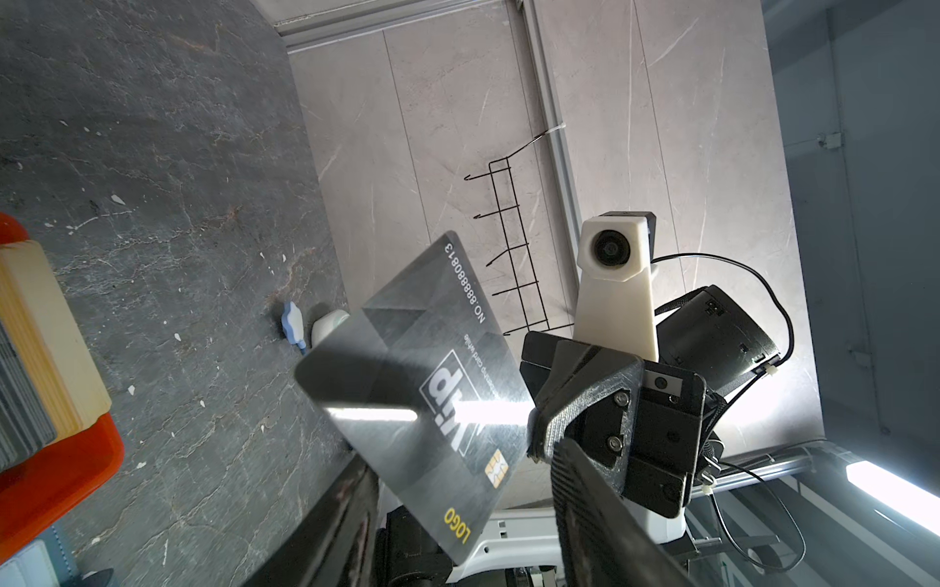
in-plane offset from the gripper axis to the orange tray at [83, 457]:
Left 198mm, then down 66mm
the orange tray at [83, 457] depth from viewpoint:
169mm
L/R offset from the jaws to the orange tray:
Left 198mm
